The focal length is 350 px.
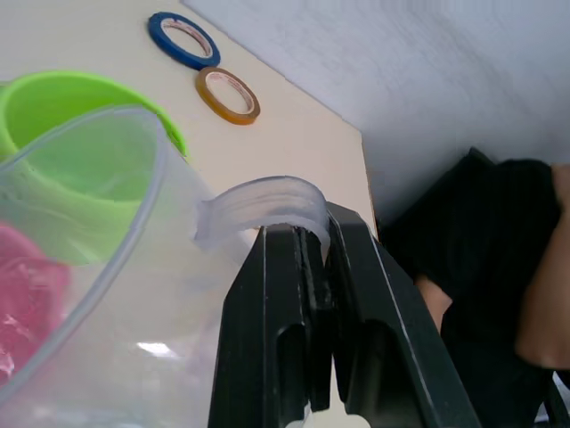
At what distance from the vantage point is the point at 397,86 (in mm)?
711

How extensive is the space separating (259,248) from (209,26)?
1.960 feet

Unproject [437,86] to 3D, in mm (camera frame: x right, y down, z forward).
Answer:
(319, -259, 722)

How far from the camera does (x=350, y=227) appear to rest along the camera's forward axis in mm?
75

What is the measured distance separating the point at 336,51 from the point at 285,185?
63.7cm

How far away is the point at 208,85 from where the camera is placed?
46.8cm

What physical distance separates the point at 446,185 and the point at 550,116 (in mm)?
263

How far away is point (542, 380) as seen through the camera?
784mm

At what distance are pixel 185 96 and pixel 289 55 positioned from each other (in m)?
0.283

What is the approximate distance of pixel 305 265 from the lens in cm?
7.0

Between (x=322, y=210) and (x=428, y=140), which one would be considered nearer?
(x=322, y=210)

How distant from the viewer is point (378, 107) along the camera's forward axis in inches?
29.49

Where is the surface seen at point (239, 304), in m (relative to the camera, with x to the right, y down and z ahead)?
(-0.008, 0.016, 0.062)

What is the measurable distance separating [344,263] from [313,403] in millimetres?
28

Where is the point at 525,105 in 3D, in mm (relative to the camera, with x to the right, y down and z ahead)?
(529, -232, 757)

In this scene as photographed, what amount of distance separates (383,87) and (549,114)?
0.400m

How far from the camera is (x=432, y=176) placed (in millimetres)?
898

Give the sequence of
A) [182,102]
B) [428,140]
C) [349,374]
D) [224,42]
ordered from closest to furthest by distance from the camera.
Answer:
[349,374], [182,102], [224,42], [428,140]

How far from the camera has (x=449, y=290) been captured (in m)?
0.740

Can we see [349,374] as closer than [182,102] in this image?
Yes

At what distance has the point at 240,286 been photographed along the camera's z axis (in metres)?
0.064

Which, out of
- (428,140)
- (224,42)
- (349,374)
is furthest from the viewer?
(428,140)

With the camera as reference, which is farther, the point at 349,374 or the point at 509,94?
the point at 509,94
